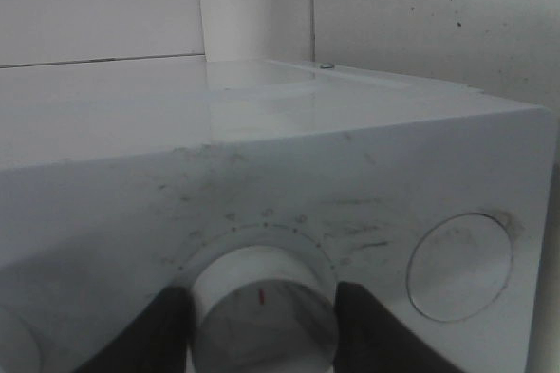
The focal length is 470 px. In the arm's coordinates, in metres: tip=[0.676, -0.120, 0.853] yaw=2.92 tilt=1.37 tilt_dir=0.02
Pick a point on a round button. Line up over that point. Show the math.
Round button: pixel (458, 267)
Where the gripper would land: (256, 317)
Gap right in the image ~ -0.010 m, ignoring height (the point only appears right of the landing spot because of the viewpoint)
Gap up in the image ~ -0.003 m
Image right, in the arm's axes = (cos(yaw), sin(yaw)) = (cos(2.92), sin(2.92)) = (-0.976, 0.220)
Image up, in the arm's axes = (-sin(yaw), cos(yaw)) = (-0.220, -0.976)
Move = gap right * image right + gap up * image up = -0.010 * (-0.976, 0.220) + (-0.003) * (-0.220, -0.976) = (0.010, 0.001) m
Target = tip + move = (0.676, -0.120) + (0.010, 0.001) = (0.686, -0.119) m
Distance to move = sqrt(0.010**2 + 0.001**2) = 0.010 m
Lined up already (within 0.02 m)? 0.010 < 0.02, so yes
